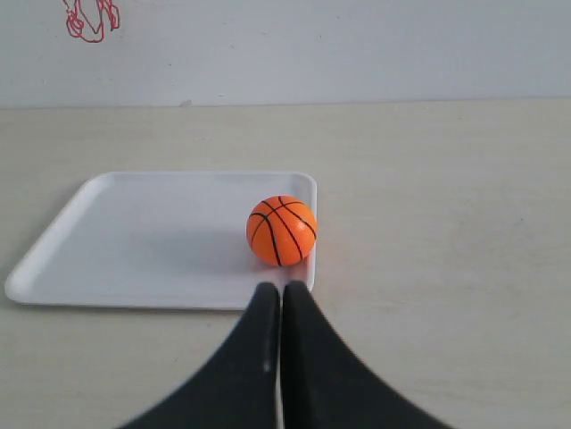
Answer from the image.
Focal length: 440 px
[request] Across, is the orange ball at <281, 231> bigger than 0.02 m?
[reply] Yes
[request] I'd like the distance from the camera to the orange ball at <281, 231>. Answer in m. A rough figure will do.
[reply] 0.35 m
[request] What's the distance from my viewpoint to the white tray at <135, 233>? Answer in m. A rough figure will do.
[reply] 0.44 m
